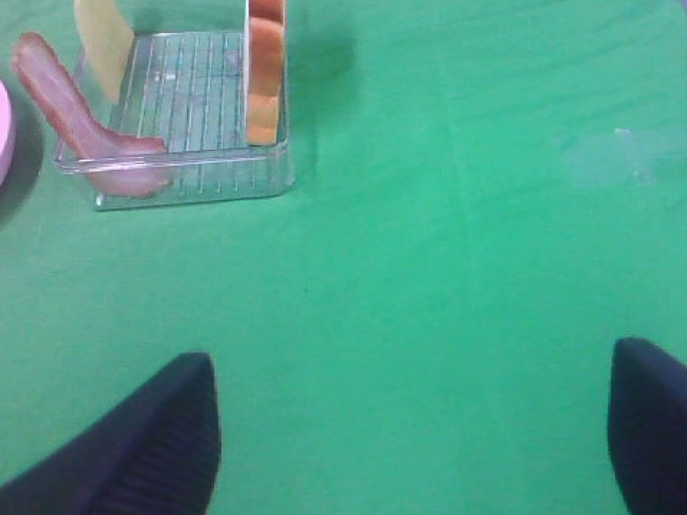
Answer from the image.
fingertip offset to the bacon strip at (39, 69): left: 19.6 centimetres; up: 0.1 centimetres; forward: 30.5 centimetres
